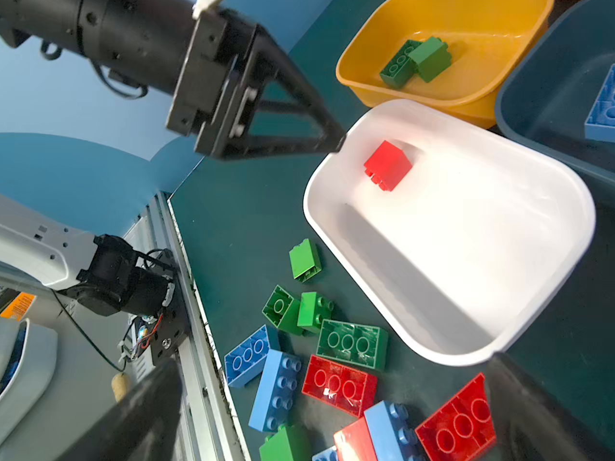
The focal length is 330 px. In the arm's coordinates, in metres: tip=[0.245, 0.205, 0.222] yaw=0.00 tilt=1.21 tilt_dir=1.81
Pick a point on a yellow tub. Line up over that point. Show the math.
Yellow tub: at (488, 5)
Spot straight below the gripper: (473, 424)
Offset right in the image ≈ 0.129 m
Offset up in the image ≈ 0.378 m
Image right, in the arm's axes = (cos(yaw), sin(yaw)) = (cos(0.00), sin(0.00)) = (1.000, 0.000)
Image up, in the arm's axes = (-sin(yaw), cos(yaw)) = (0.000, 1.000)
Move = offset right * image right + offset up * image up = 0.129 * (1.000, 0.000) + 0.378 * (0.000, 1.000) = (0.129, 0.378) m
Target = tip + move = (0.245, 0.205) + (0.129, 0.378) = (0.374, 0.583) m
Length of the move = sqrt(0.129^2 + 0.378^2) = 0.399 m
Already lined up (within 0.02 m)? 0.399 >= 0.02, so no
